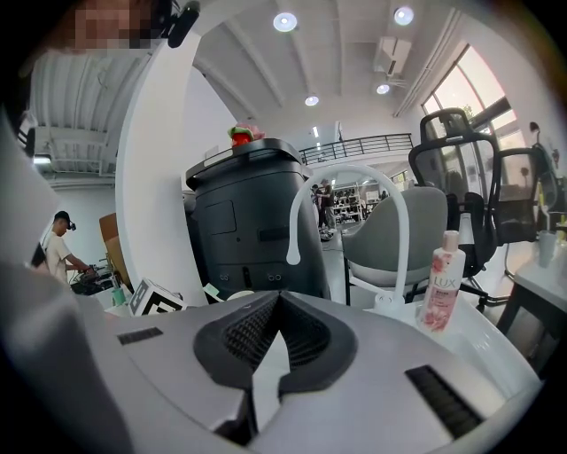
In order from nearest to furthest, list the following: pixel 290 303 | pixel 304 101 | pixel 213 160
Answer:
pixel 290 303 < pixel 213 160 < pixel 304 101

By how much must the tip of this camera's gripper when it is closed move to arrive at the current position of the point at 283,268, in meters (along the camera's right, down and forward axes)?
(0.012, 0.105, 0.361)

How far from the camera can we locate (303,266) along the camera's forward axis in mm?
470

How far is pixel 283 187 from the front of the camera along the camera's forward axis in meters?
0.456

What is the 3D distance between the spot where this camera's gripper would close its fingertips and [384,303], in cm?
21.8

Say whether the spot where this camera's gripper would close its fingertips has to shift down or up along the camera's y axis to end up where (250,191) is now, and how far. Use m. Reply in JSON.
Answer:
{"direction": "up", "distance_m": 0.174}

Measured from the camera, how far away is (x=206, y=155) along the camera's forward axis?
1.673 meters

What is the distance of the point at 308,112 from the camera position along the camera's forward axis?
4.423 metres

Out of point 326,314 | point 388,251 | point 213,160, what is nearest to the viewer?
point 326,314

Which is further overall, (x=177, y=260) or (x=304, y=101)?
(x=304, y=101)

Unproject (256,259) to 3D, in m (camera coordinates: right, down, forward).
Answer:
(-0.097, 0.130, 0.483)

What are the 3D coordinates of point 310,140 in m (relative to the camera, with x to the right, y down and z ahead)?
(1.291, -3.861, 5.478)

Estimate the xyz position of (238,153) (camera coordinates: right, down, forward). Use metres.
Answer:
(-0.144, -0.234, 0.400)

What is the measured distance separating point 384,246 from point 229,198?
0.584 meters

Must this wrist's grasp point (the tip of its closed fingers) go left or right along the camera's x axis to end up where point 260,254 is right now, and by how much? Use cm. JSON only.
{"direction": "left", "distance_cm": 7.2}

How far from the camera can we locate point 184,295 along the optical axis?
424 mm

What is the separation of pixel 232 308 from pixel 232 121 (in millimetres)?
3462

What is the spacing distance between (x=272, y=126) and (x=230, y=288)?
6393 mm

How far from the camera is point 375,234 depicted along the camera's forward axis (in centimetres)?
39.4

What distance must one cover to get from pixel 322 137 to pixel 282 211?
6459 mm

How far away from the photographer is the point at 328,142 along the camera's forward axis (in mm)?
5426

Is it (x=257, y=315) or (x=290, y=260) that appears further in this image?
(x=290, y=260)

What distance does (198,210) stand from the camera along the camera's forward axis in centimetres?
54.3

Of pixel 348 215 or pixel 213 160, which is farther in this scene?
pixel 348 215

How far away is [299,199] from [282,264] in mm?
296

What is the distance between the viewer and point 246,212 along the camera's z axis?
1.561 feet

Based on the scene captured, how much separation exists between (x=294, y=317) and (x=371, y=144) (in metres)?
6.502
